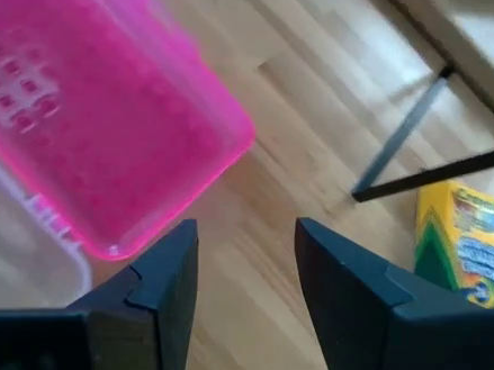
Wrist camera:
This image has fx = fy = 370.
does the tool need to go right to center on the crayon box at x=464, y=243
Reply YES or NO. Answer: YES
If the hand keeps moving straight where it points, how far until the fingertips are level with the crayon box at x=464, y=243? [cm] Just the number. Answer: 15.3
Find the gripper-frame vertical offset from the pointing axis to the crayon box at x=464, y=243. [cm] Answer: 9.8 down
